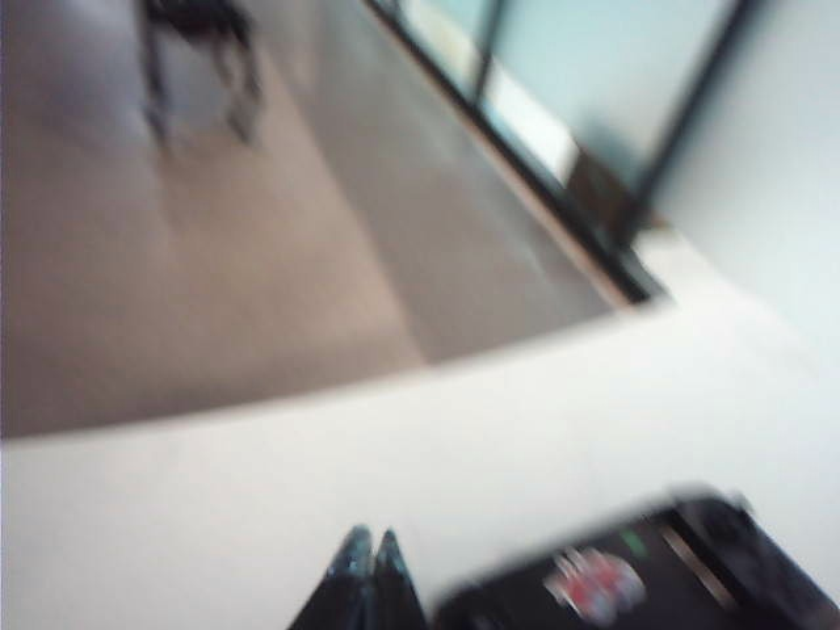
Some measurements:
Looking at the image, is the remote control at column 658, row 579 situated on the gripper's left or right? It's right for the remote control at column 658, row 579.
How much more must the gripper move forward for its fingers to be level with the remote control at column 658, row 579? I'd say 15.5 cm.
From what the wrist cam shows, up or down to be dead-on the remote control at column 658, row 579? Down in the wrist-cam view.
